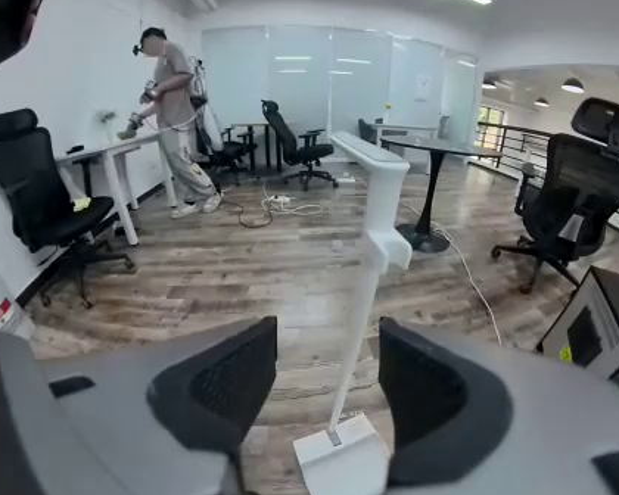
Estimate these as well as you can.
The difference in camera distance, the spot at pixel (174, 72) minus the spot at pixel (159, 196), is -1.19 m.
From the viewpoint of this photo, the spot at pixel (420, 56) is 2.80 m away.
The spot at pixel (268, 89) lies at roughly 3.05 m from the camera.
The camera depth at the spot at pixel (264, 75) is 2.93 m.
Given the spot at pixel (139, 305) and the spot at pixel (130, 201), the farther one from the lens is the spot at pixel (130, 201).
